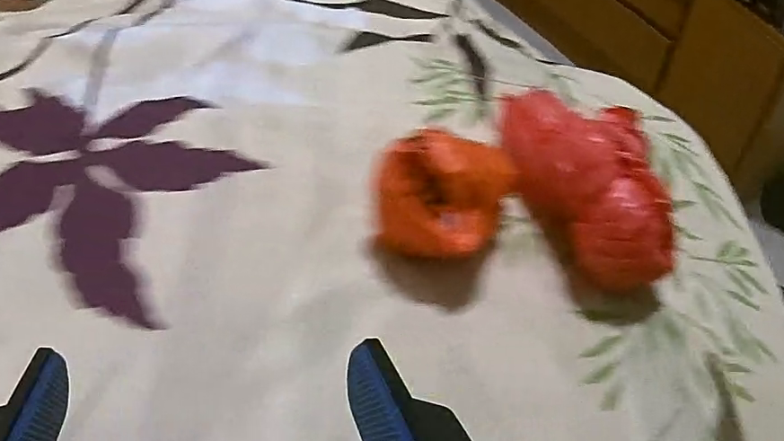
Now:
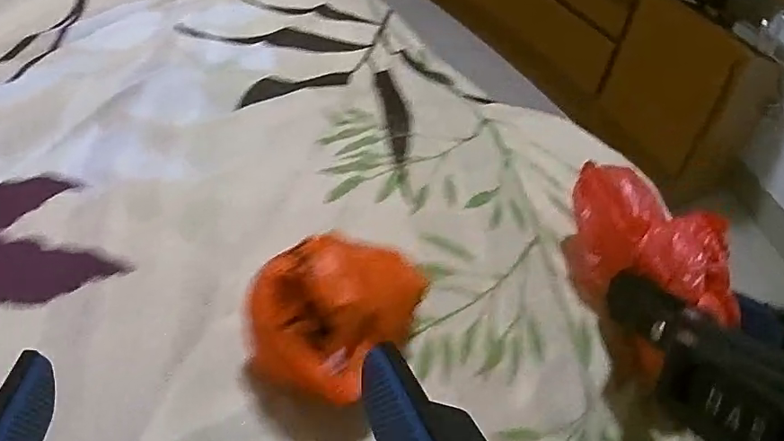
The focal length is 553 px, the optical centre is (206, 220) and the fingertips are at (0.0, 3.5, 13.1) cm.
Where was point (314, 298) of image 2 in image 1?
[431, 168]
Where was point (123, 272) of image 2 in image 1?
[257, 168]
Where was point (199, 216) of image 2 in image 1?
[317, 130]
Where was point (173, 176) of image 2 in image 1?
[291, 101]
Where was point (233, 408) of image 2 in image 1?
[358, 273]
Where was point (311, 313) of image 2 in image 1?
[427, 184]
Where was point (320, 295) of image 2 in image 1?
[435, 165]
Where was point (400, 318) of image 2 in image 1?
[497, 196]
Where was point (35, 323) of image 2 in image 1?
[183, 205]
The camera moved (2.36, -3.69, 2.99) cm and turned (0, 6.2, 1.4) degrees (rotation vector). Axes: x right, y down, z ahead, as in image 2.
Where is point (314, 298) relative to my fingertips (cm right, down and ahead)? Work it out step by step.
Match in image 1: (431, 168)
Lens distortion: small
With the camera's turn undone = (431, 168) rotated by (0, -6.2, -1.4) degrees = (363, 165)
Parallax in y = 165 - 298 = -133 px
Pixels from centre = 165 - 220 = -55 px
Depth = (focal length * move down - pixels from centre * move ahead) / parallax = (553 * (-3.69) - (-55) * 2.99) / (-133) = (-2040.57 - (-164.45)) / (-133) = -1876.12 / (-133) = 14.1 cm
Right of the camera = (x - centre x) * depth / focal length = (314 - 206) * 14.1 / 553 = 2.8 cm
Down from the camera = (y - centre y) * depth / focal length = (298 - 220) * 14.1 / 553 = 2.0 cm
From the fingertips = (right, down, depth) - fingertips = (2.8, 2.0, 14.1) - (0.0, 3.5, 13.1) = (2.8, -1.5, 1.0) cm
Is that point where the fingertips would close? maybe
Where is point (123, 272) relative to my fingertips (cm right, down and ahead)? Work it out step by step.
Match in image 1: (257, 168)
Lens distortion: small
With the camera's turn undone = (257, 168) rotated by (0, -6.2, -1.4) degrees = (196, 168)
Parallax in y = 168 - 272 = -104 px
Pixels from centre = 168 - 220 = -52 px
Depth = (focal length * move down - pixels from centre * move ahead) / parallax = (553 * (-3.69) - (-52) * 2.99) / (-104) = (-2040.57 - (-155.48)) / (-104) = -1885.09 / (-104) = 18.1 cm
Right of the camera = (x - centre x) * depth / focal length = (123 - 206) * 18.1 / 553 = -2.7 cm
Down from the camera = (y - centre y) * depth / focal length = (272 - 220) * 18.1 / 553 = 1.7 cm
From the fingertips = (right, down, depth) - fingertips = (-2.7, 1.7, 18.1) - (0.0, 3.5, 13.1) = (-2.7, -1.8, 5.0) cm
Is that point where the fingertips would close? no
